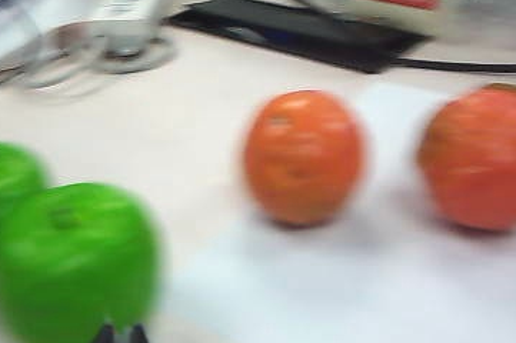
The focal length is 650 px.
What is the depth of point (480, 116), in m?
0.343
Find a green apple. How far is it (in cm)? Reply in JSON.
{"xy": [76, 260], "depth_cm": 27.5}
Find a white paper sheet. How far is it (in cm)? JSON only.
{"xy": [428, 322], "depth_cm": 31.1}
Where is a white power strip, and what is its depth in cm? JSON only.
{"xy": [126, 19], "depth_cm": 62.0}
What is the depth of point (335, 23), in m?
0.639
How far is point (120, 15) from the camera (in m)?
0.630
